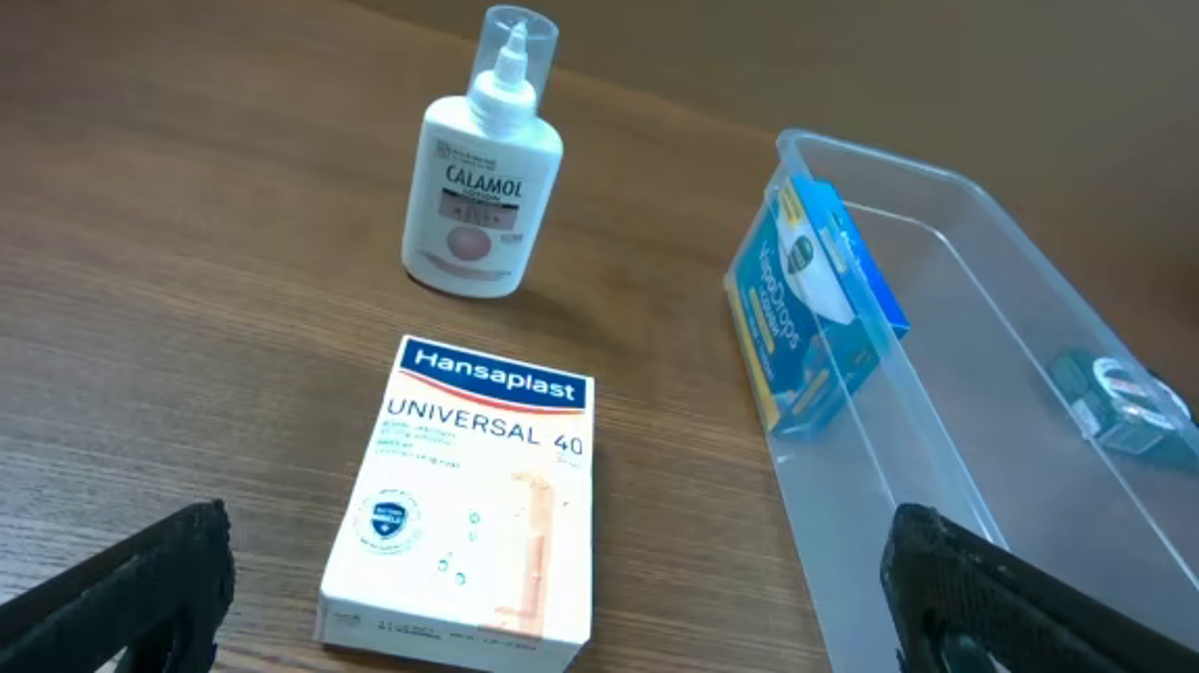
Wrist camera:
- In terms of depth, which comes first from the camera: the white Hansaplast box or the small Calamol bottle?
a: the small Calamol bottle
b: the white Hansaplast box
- b
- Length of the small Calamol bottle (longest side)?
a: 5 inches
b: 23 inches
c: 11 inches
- a
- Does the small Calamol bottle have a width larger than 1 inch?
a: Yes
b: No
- a
